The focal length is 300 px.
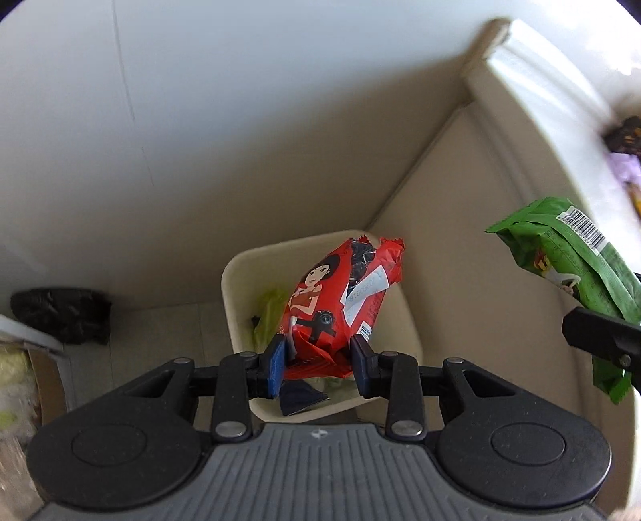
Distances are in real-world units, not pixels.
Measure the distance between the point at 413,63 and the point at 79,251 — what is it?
20.62 inches

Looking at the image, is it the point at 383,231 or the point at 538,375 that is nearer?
the point at 538,375

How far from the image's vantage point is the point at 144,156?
0.26 m

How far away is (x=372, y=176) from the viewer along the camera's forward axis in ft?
1.27

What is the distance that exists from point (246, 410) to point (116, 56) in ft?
0.87

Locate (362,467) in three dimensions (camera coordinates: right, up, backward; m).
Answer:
(0.008, -0.037, -0.047)

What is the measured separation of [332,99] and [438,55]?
4.65 inches

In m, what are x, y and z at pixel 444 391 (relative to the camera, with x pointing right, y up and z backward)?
(0.043, -0.041, -0.089)

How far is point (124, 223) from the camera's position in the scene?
13.64 inches

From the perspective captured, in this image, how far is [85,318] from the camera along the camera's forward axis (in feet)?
1.65

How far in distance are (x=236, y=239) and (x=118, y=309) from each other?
0.44 meters

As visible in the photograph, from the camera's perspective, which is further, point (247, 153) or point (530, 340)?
point (247, 153)

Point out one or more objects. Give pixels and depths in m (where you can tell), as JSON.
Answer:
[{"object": "yellow-green scrap", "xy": [267, 317]}, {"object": "worktop", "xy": [537, 100], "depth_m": 0.209}, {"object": "beige bin", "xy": [240, 265], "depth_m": 0.365}, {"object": "red snack packet", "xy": [341, 297], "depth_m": 0.157}, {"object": "black bag", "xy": [60, 317]}]

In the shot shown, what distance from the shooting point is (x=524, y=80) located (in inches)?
8.46

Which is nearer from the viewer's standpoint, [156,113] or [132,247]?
[156,113]

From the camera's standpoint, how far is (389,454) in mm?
50

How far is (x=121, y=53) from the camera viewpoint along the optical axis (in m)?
0.15

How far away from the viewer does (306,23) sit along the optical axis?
6.83 inches
